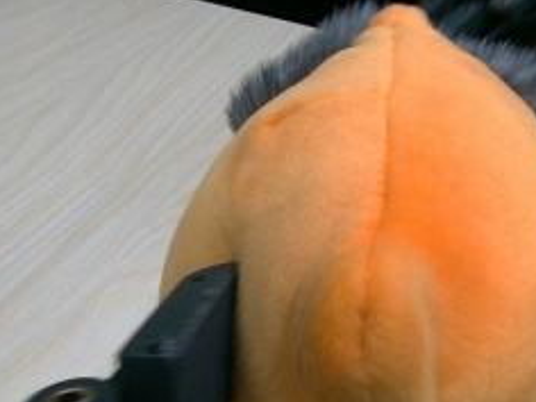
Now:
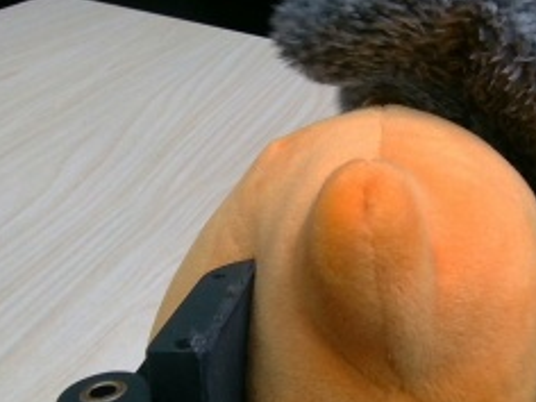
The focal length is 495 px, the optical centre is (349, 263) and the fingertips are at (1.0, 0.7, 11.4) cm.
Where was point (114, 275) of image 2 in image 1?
[91, 244]
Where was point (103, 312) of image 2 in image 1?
[81, 281]
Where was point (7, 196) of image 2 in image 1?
out of view
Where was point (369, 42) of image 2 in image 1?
out of view
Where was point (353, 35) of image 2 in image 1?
out of view
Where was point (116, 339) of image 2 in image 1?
[97, 308]
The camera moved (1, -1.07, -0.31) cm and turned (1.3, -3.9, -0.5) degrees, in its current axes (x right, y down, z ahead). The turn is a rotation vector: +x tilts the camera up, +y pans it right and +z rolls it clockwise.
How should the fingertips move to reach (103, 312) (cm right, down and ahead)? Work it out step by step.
Same point in image 1: (81, 281)
Lens distortion: small
Corrected for the turn = (81, 281) rotated by (-1.3, 3.9, 0.5) degrees = (123, 289)
Shift in y = 289 - 312 = -23 px
Pixels from centre = 289 - 263 = 26 px
Depth = (focal length * move down - pixels from centre * move ahead) / shift = (495 * (-1.07) - 26 * (-0.31)) / (-23) = (-529.65 - (-8.06)) / (-23) = -521.59 / (-23) = 22.7 cm
Right of the camera = (x - centre x) * depth / focal length = (103 - 349) * 22.7 / 495 = -11.3 cm
Down from the camera = (y - centre y) * depth / focal length = (312 - 263) * 22.7 / 495 = 2.2 cm
From the fingertips = (right, down, depth) - fingertips = (-11.3, 2.2, 22.7) - (1.0, 0.7, 11.4) = (-12.3, 1.5, 11.3) cm
Between the fingers? no
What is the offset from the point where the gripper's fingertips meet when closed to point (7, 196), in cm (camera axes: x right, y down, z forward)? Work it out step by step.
Same point in image 1: out of view, so can't triangulate
Depth: about 27.5 cm
Right of the camera: about -19.2 cm
Down from the camera: about -3.8 cm
From the fingertips = (right, down, depth) - fingertips = (-19.2, -3.8, 27.5) - (1.0, 0.7, 11.4) = (-20.2, -4.5, 16.1) cm
Between the fingers? no
